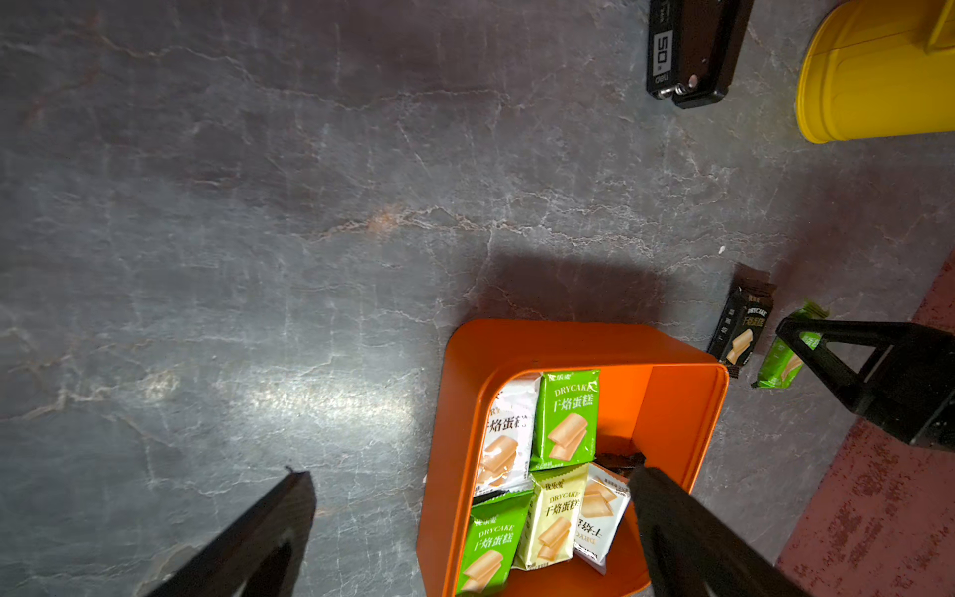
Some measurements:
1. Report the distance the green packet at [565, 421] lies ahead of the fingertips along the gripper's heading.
9.8 centimeters more.
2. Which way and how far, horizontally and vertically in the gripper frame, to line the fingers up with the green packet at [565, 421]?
The alignment correction needed for the green packet at [565, 421] in gripper coordinates is 5.9 centimeters right and 7.8 centimeters down.
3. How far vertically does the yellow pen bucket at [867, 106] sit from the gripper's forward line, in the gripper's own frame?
A correction of 9.3 centimeters up.
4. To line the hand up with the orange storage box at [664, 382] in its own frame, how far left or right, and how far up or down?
In the end effector's frame, pointing the fingers straight at the orange storage box at [664, 382] calls for a shift of 15.4 centimeters right and 9.3 centimeters down.
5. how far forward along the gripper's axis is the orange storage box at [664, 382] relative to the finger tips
Roughly 15.1 centimeters ahead of the tips.
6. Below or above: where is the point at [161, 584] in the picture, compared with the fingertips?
The point at [161, 584] appears below the fingertips in the picture.
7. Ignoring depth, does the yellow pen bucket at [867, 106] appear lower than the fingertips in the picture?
No.
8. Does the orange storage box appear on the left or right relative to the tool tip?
Right, judging by the image.
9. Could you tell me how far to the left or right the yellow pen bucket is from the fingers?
26.9 centimeters right to line up with the yellow pen bucket.
